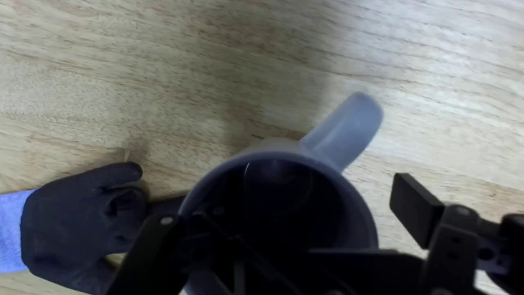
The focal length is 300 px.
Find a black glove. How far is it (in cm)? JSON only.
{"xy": [84, 216], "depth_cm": 24.6}
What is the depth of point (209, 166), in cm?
25.2
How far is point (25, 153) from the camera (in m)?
0.26
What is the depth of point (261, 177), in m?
0.24
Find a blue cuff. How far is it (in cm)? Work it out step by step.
Pixel: (11, 200)
Opposite edges: (17, 191), (17, 271)
Size in pixels = 271 - 191 = 80 px
True size ≈ 7.4 cm
Depth = focal length × true size / size in pixels = 300 × 7.4 / 80 = 27.8 cm
